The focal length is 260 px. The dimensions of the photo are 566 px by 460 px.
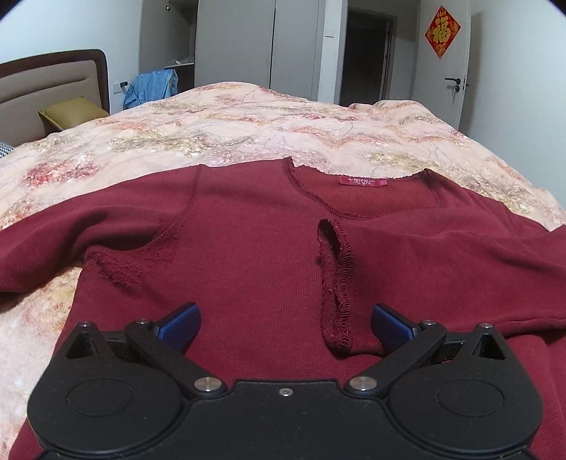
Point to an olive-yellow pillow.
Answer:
(71, 113)

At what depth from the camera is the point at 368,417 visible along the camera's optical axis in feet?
0.16

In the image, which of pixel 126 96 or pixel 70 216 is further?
pixel 126 96

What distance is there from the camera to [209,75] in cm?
227.3

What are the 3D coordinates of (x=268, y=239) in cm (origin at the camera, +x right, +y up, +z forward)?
(-1.2, 0.3, 18.1)

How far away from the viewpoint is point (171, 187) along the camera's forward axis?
0.23 metres

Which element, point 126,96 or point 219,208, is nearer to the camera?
point 219,208

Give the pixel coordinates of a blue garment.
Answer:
[155,86]

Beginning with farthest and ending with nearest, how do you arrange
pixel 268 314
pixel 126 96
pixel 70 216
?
1. pixel 126 96
2. pixel 70 216
3. pixel 268 314

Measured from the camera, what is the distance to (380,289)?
5.79 inches

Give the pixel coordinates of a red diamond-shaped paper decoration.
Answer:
(442, 32)

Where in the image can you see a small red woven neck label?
[363, 181]

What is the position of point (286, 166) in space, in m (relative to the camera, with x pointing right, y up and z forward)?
(0.000, 0.089, 0.297)

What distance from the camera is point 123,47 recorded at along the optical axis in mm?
1599

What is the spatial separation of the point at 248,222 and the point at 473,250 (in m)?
0.18

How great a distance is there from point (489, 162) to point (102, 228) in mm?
700

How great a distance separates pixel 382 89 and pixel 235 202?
428.5 centimetres

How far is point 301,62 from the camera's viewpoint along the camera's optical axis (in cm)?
215.9

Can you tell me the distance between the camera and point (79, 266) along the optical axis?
14.6cm

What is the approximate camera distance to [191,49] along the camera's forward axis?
8.372ft

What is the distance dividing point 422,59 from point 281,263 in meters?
2.84
